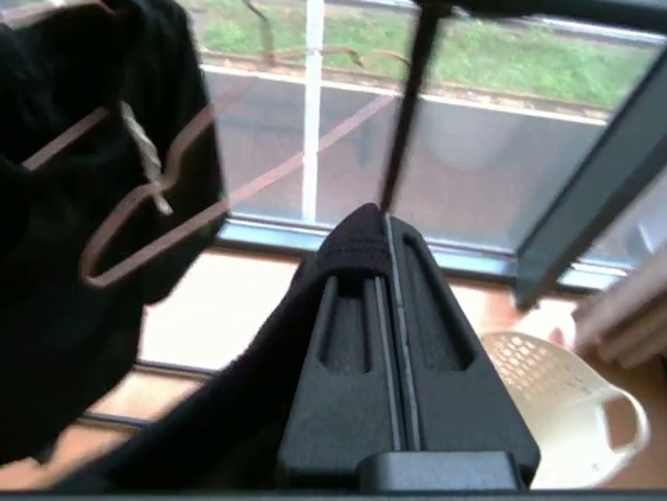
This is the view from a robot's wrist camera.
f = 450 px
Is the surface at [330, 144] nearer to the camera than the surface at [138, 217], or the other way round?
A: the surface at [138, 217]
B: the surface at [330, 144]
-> A: the surface at [138, 217]
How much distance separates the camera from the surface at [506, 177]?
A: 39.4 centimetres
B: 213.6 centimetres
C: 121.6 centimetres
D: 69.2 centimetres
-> C: 121.6 centimetres
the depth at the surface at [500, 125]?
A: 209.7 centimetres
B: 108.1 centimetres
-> B: 108.1 centimetres
